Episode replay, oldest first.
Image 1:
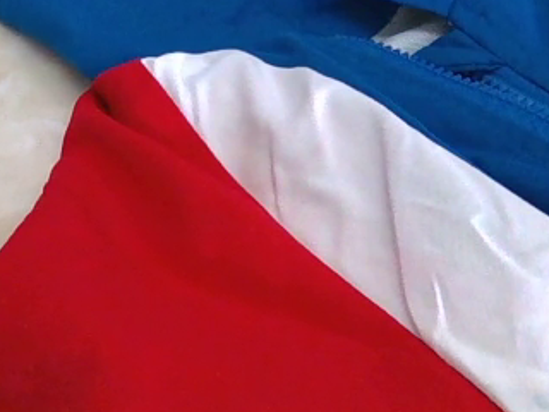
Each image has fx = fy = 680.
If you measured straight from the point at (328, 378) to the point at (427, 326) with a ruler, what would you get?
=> 2.5 centimeters
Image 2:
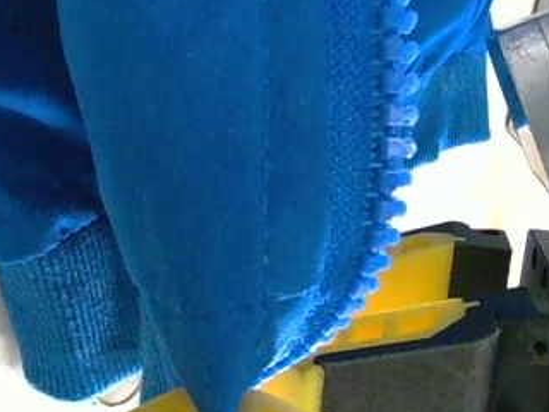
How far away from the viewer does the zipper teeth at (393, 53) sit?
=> 8.5 centimeters
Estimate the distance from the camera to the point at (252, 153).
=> 8.3 centimeters
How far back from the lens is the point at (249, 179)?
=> 8.3 centimeters
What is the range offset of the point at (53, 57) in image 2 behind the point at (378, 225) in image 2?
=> 4.5 centimeters
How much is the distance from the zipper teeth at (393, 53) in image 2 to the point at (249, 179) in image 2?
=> 2.4 centimeters
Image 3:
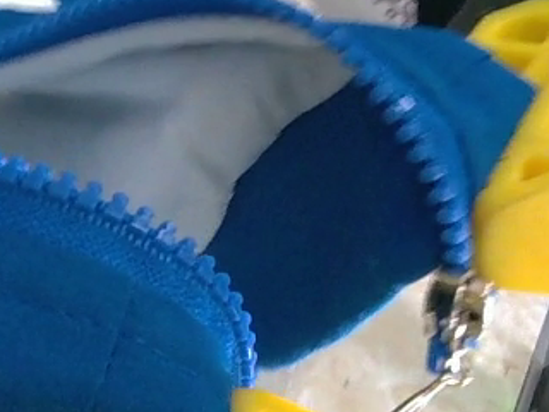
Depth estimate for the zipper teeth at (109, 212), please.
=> 7.7 centimeters
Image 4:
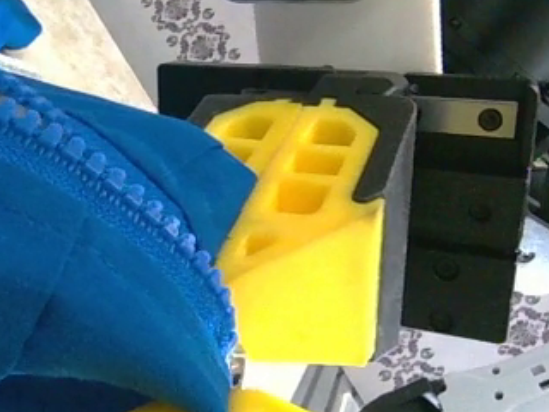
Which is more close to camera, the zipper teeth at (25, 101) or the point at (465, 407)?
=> the zipper teeth at (25, 101)
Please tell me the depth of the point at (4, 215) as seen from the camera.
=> 7.7 centimeters
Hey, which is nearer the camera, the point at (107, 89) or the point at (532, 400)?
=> the point at (532, 400)
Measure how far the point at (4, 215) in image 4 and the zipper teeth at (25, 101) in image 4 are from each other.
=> 1.4 centimeters
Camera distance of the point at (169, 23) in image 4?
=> 80.9 centimeters
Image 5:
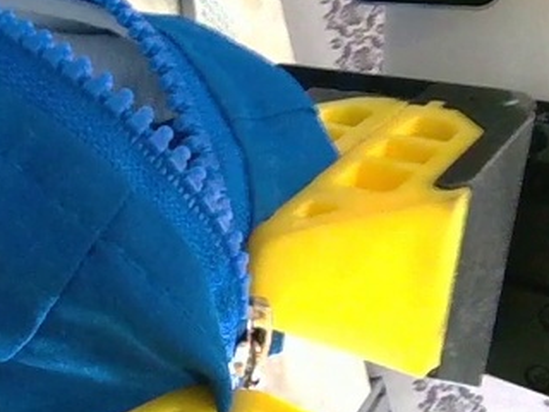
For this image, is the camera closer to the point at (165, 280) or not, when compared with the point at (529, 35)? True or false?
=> true
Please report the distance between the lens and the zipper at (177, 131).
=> 9.2 centimeters
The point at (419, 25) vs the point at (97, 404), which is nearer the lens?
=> the point at (97, 404)
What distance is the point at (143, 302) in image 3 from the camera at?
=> 7.6 centimeters
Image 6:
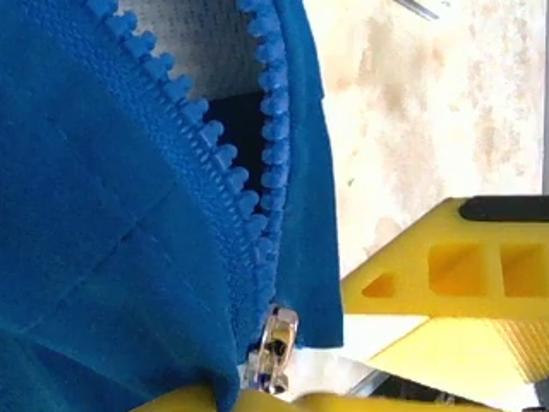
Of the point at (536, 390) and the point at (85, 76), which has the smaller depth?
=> the point at (85, 76)
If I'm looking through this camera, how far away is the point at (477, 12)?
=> 49.1 centimeters
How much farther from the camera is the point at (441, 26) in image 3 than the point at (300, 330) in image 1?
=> 2.5 centimeters
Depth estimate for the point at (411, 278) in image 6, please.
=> 12.9 centimeters
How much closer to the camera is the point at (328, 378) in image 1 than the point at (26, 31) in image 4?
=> 35.8 centimeters
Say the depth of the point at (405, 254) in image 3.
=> 11.5 centimeters
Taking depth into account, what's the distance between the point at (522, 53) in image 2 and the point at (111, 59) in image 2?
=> 10.5 centimeters
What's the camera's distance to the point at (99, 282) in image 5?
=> 9.0 centimeters
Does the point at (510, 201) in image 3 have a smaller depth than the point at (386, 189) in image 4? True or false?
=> true
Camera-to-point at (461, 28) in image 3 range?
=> 14.7 centimeters
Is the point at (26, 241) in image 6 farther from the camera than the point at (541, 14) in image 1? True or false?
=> false
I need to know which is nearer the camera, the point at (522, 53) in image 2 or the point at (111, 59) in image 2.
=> the point at (111, 59) in image 2
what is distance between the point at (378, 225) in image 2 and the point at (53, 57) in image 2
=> 8.1 centimeters
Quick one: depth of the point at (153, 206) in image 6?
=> 8.5 centimeters
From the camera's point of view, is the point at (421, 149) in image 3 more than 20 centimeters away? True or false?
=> false
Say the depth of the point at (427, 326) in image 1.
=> 15.4 centimeters
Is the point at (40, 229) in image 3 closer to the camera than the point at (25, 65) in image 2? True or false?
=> true
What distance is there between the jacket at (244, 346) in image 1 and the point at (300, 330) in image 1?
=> 1.4 centimeters
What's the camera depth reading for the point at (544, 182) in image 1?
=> 19.1 centimeters
